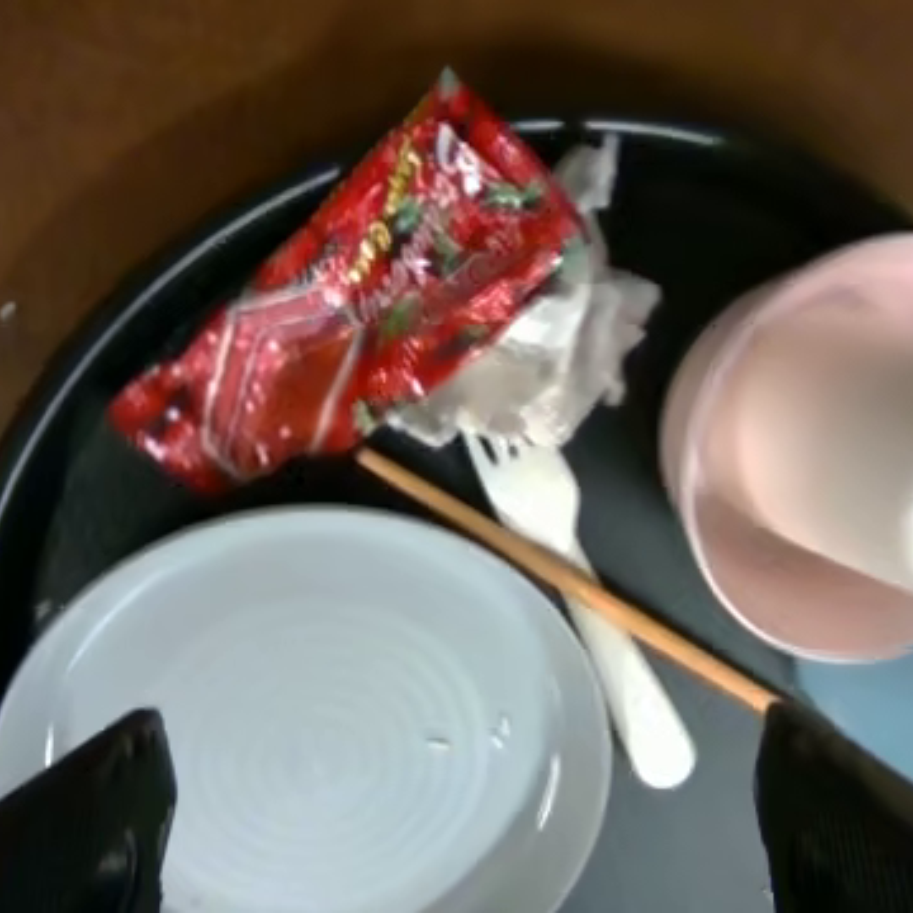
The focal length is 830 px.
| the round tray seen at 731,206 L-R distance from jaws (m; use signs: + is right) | 0.079 |
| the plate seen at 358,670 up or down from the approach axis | down |
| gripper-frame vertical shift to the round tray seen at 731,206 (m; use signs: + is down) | -0.031 |
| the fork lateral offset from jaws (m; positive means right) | 0.017 |
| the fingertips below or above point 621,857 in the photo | above |
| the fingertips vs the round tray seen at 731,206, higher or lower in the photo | lower |
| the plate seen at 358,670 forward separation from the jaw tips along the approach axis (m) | 0.137 |
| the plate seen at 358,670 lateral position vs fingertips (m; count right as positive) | -0.036 |
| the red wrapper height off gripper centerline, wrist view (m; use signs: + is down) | -0.019 |
